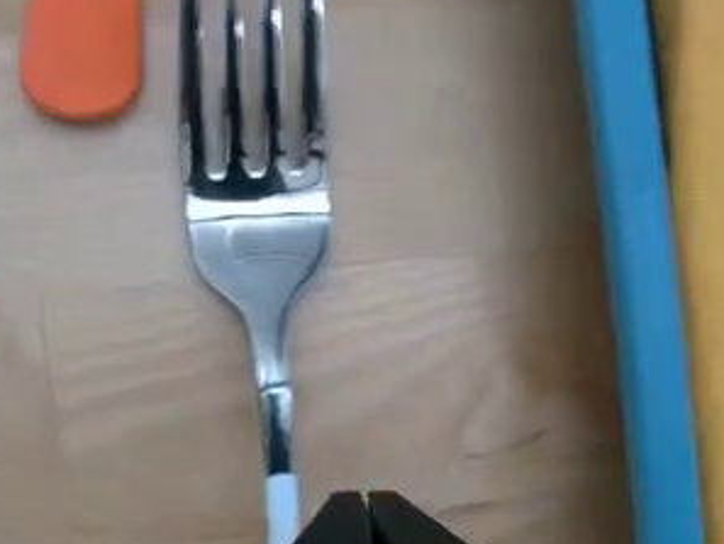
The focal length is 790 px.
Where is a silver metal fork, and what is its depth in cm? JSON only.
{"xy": [262, 179], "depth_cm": 14.7}
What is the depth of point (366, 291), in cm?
14.8
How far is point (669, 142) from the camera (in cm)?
14.3
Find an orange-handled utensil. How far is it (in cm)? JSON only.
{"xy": [84, 28], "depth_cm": 14.4}
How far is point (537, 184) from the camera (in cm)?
15.0
